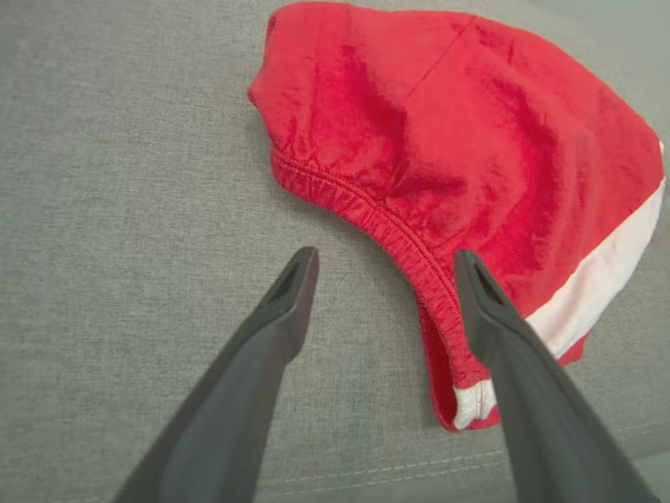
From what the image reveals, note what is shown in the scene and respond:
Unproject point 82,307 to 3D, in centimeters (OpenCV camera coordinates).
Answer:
(-10.7, 2.4, 15.4)

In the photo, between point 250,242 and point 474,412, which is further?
point 250,242

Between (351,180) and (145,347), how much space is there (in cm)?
11.8

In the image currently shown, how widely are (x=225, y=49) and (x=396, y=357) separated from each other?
0.214 m

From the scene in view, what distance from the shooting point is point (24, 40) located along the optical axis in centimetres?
19.5

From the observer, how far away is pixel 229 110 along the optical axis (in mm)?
200

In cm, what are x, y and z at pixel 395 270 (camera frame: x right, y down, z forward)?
(3.4, 1.0, 18.6)

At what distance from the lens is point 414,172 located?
0.155m

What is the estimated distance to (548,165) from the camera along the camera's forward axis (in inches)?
6.36

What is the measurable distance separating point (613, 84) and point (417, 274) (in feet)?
1.183

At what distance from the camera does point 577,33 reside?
369 millimetres

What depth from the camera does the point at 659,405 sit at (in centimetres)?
19.6

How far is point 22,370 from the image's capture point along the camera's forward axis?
0.144 m

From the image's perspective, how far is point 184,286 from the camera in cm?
16.4

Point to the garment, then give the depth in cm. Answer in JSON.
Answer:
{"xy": [469, 140], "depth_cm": 15.7}

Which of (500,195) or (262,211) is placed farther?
(262,211)

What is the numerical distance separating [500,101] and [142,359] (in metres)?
0.219

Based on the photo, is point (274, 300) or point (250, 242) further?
point (250, 242)
